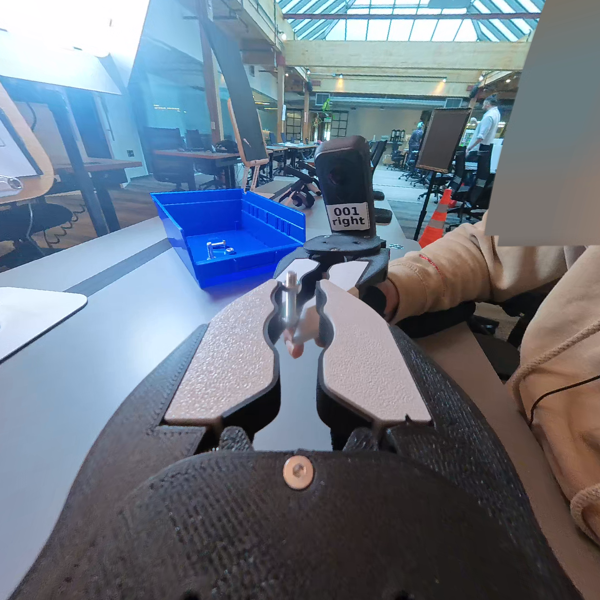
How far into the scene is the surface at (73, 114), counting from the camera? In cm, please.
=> The camera is 357.4 centimeters from the surface at (73, 114).
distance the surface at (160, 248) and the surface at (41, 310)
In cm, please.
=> About 24.7 centimeters, straight-line.
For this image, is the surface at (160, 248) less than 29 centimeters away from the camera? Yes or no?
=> no
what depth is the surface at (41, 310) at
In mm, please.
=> 341 millimeters or so.
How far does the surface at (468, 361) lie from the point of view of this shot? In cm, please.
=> Depth: 30.6 centimeters.
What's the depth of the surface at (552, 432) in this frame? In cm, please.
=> Somewhere near 20.0 centimeters.
